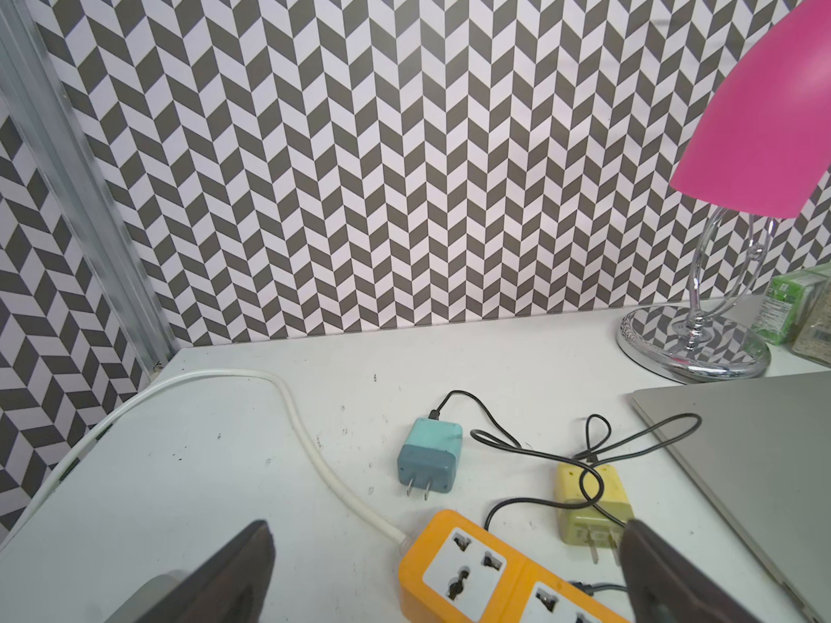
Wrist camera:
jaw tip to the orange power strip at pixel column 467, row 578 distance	4.2 inches
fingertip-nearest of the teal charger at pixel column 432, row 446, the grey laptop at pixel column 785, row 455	the teal charger
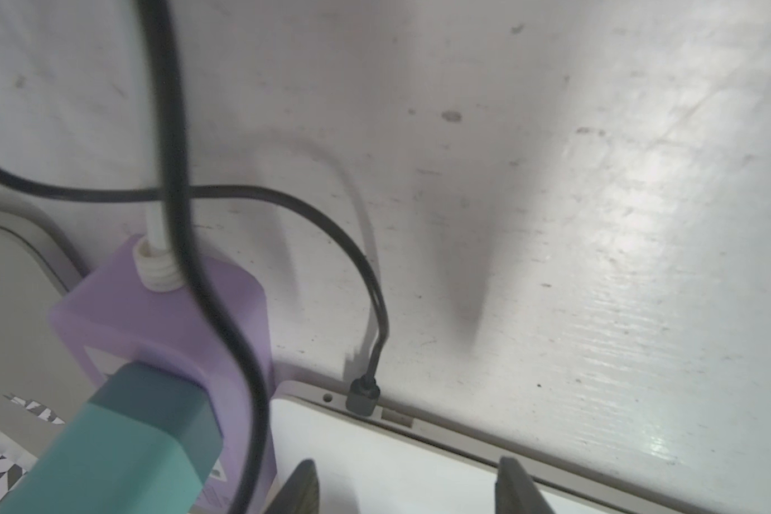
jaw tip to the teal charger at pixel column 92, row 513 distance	2.6 inches
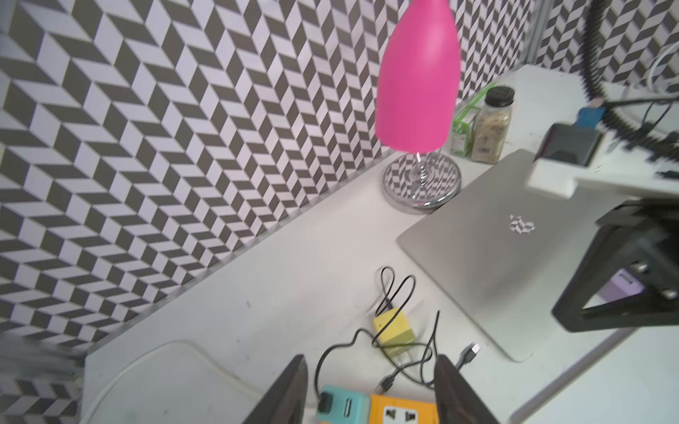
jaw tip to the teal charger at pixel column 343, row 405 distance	6.5 inches
